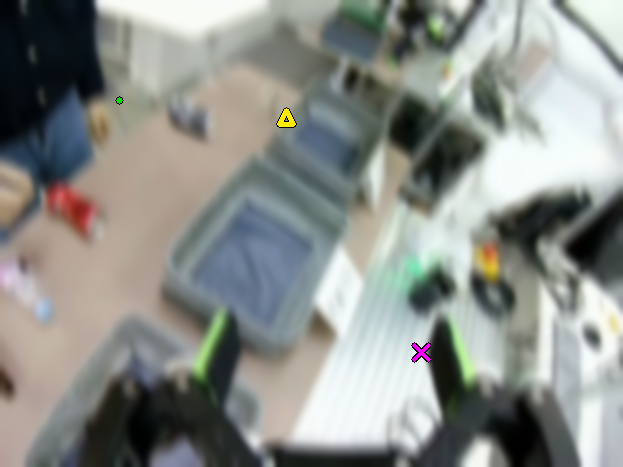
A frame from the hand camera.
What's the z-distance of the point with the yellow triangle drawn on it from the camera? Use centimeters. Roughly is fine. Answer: Its depth is about 71 centimeters.
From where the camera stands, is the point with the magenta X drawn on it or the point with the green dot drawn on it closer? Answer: The point with the magenta X drawn on it is closest.
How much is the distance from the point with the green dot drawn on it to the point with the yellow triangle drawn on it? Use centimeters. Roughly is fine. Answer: Looks like 155 centimeters.
